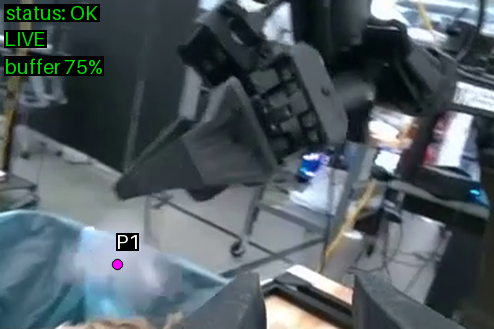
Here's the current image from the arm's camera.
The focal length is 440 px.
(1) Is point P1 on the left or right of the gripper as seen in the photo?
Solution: Left.
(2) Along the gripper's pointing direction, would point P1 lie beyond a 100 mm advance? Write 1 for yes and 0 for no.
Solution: 1
